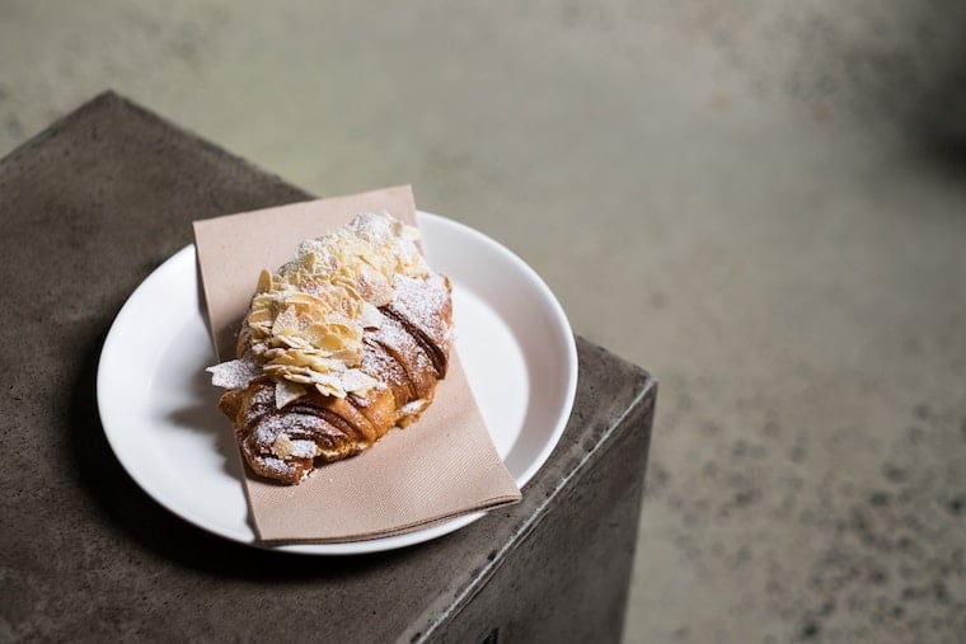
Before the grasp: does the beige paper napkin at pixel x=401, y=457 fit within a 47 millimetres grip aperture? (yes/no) No
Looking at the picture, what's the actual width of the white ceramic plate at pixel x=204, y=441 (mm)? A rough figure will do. 207
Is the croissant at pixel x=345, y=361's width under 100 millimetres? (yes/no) Yes
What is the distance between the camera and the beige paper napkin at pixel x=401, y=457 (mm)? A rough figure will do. 686
